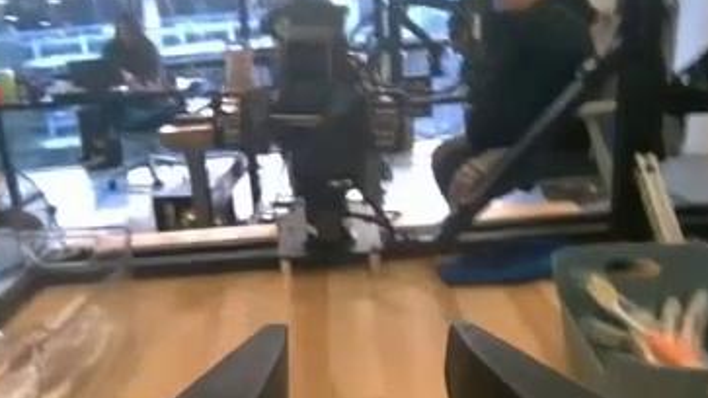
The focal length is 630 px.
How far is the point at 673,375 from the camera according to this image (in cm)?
36.0

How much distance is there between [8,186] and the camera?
3.488 metres

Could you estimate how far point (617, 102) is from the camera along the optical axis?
29.59 inches

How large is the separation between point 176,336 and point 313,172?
0.813 feet

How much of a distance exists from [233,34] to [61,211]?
1.703 metres

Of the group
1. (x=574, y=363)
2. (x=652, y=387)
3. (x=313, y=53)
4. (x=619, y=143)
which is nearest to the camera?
(x=652, y=387)

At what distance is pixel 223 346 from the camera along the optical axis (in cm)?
59.0

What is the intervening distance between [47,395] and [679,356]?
1.580 ft

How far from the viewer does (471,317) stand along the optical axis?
0.619 metres

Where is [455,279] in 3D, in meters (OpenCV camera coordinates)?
(0.110, 0.090, 0.696)

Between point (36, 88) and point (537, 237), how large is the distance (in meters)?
4.675

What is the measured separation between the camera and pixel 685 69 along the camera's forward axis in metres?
0.998

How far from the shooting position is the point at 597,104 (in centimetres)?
75.3

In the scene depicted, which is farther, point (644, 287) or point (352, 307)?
point (352, 307)

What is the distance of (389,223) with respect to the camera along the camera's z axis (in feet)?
2.606

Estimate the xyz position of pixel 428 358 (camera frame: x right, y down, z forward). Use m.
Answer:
(0.064, 0.138, 0.543)

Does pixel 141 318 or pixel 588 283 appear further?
pixel 141 318

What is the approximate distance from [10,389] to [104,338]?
0.403ft

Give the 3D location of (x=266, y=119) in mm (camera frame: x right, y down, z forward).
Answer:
(-83, -73, 595)

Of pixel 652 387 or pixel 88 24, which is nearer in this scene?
pixel 652 387

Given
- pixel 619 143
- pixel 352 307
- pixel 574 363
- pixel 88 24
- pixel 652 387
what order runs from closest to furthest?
pixel 652 387 < pixel 574 363 < pixel 352 307 < pixel 619 143 < pixel 88 24

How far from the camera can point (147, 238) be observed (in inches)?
35.88

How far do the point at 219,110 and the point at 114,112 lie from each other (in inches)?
168.60
